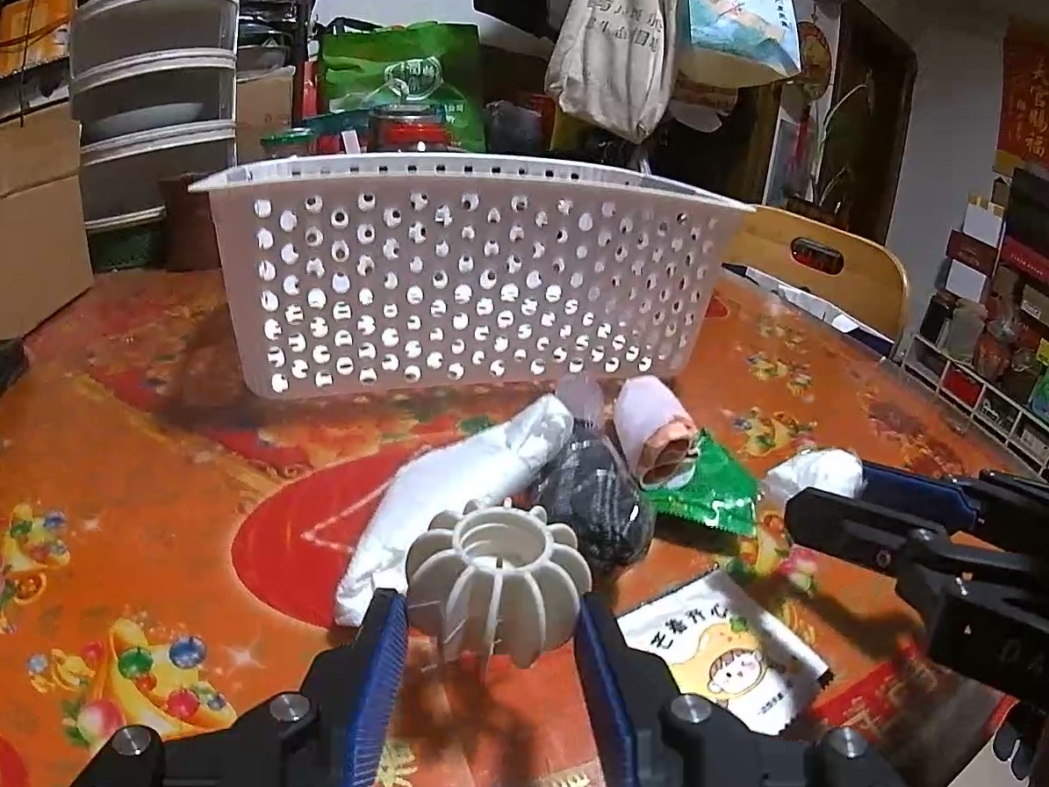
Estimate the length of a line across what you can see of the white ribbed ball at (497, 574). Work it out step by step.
True size ~ 3.5 cm
Edges: (490, 655), (503, 506)
Size in pixels = sqrt((503 - 490)**2 + (655 - 506)**2) = 150 px
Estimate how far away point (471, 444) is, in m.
0.191
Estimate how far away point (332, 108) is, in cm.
93.3
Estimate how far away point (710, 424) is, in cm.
30.2
